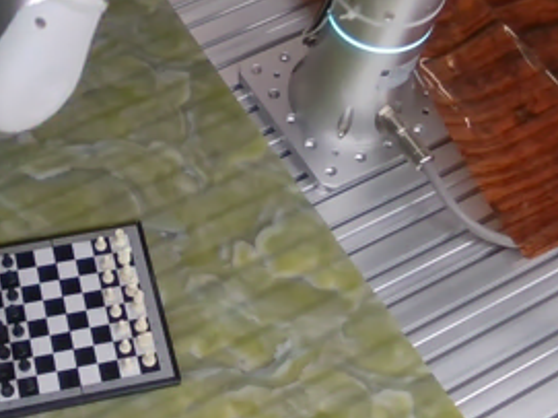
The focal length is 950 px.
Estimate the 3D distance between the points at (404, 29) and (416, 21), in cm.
1.5
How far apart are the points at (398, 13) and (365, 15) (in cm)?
3.6
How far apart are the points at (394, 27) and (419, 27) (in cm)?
3.2
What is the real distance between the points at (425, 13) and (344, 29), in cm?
9.1
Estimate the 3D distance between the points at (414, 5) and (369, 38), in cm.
6.7
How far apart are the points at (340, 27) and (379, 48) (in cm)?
5.1
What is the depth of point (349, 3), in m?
1.052
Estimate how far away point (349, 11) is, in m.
1.060
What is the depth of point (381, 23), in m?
1.046
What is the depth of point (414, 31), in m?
1.062
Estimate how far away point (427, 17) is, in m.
1.049
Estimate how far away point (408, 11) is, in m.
1.026
